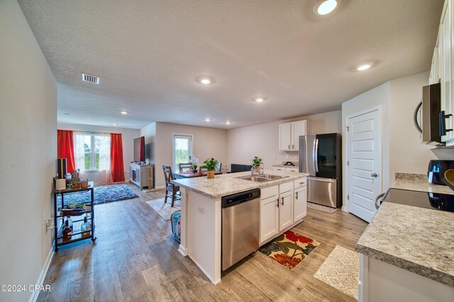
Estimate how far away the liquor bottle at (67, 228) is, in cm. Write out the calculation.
Endpoints: (70, 218), (64, 241)
True size ~ 35.5 cm
Size in pixels = sqrt((70 - 64)**2 + (241 - 218)**2) = 24 px
Focal length ~ 160 px
Distance from the camera = focal length * true size / size in pixels = 160 * 35.5 / 24 = 236.7 cm
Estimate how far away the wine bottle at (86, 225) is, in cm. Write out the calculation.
Endpoints: (85, 214), (85, 237)
True size ~ 36.1 cm
Size in pixels = 237 - 214 = 23 px
Distance from the camera = focal length * true size / size in pixels = 160 * 36.1 / 23 = 251.1 cm
